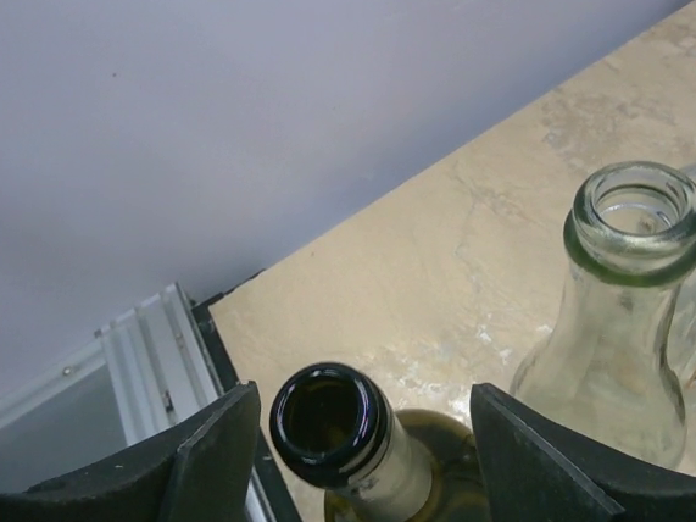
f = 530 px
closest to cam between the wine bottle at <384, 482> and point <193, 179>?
wine bottle at <384, 482>
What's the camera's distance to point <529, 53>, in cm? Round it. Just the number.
57
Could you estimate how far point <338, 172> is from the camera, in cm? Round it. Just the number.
56
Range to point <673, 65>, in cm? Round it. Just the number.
54
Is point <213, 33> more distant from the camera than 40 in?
No
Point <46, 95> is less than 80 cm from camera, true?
Yes
